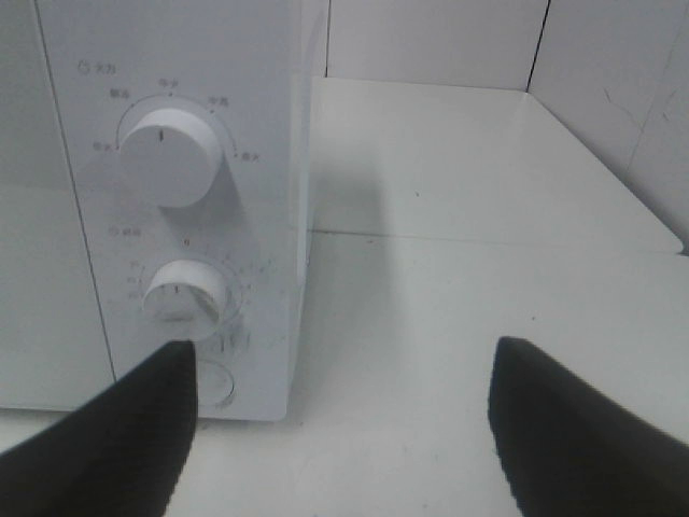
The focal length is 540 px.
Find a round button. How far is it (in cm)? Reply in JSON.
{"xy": [170, 153], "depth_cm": 20.9}
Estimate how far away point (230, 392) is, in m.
0.30
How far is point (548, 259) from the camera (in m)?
0.53
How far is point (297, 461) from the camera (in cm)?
31.0
